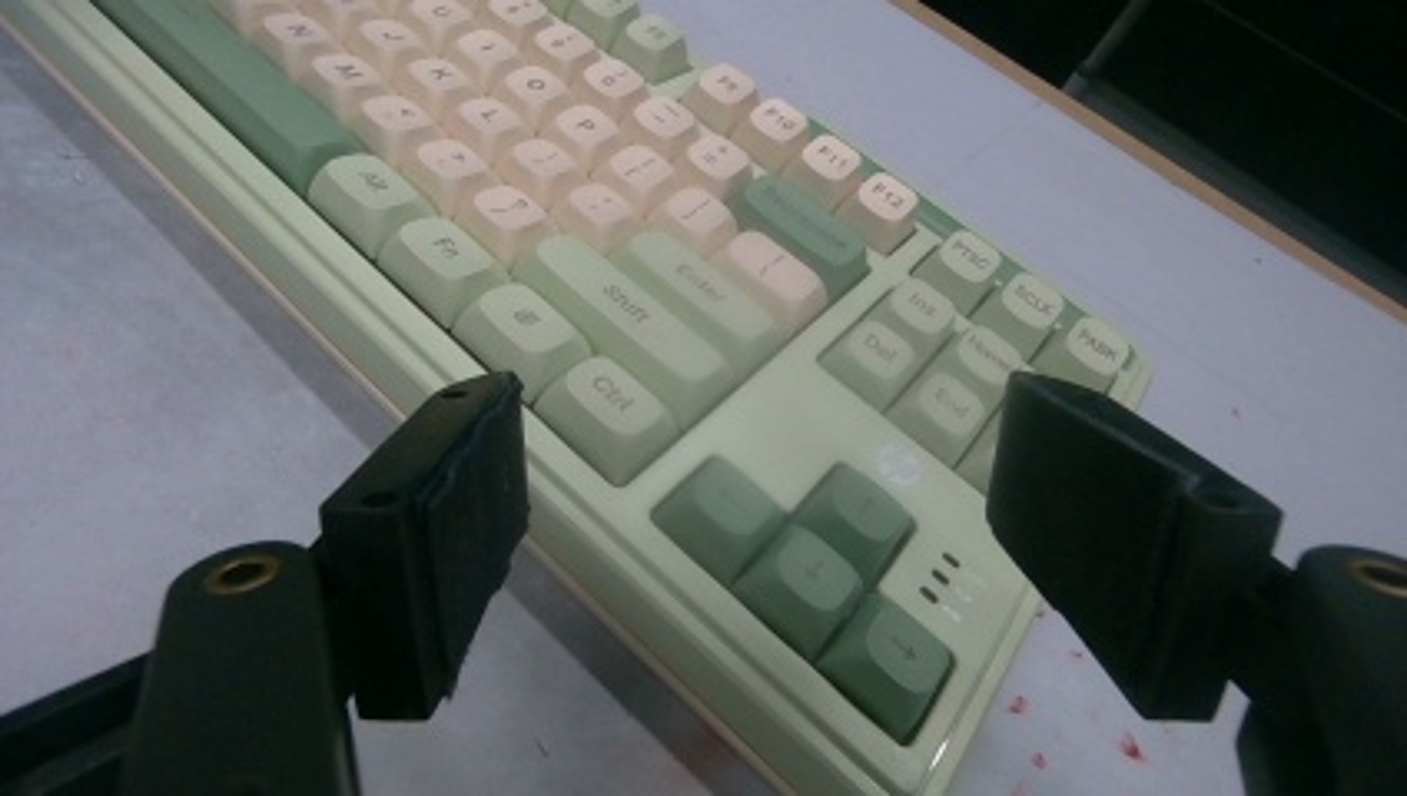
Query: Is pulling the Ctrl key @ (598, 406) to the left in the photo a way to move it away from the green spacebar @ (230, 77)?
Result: No.
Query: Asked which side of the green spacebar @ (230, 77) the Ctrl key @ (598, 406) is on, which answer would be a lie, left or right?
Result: Left.
